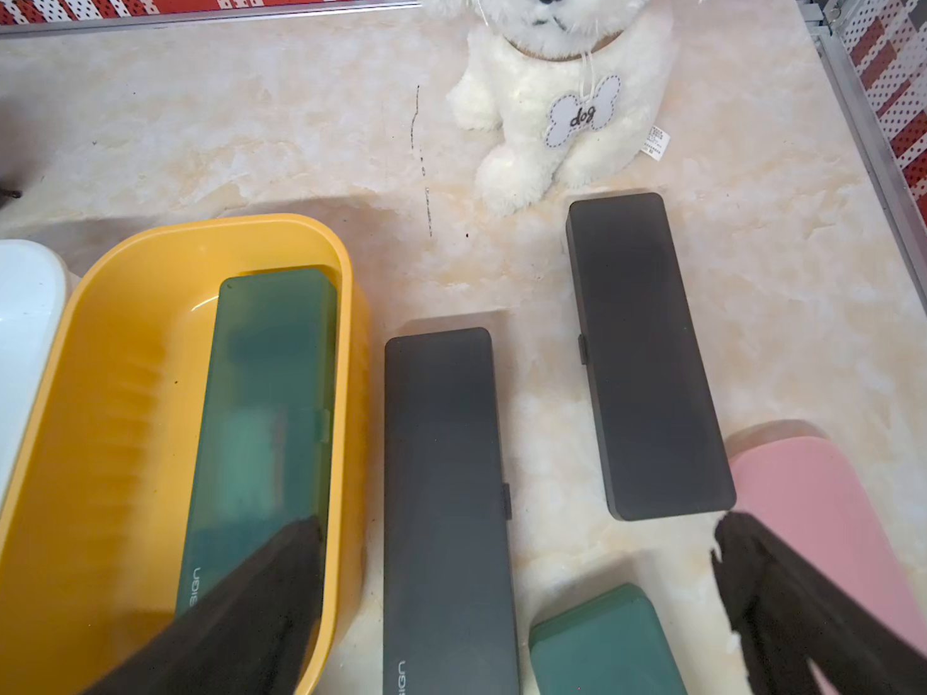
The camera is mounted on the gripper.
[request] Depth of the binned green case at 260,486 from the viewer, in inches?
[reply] approximately 9.5 in
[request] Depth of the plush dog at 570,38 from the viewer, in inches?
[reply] approximately 7.8 in
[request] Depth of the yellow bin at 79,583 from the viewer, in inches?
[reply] approximately 9.0 in
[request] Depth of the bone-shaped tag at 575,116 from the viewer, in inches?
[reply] approximately 10.1 in
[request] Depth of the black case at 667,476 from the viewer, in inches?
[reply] approximately 9.4 in
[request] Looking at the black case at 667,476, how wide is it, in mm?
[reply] approximately 71 mm
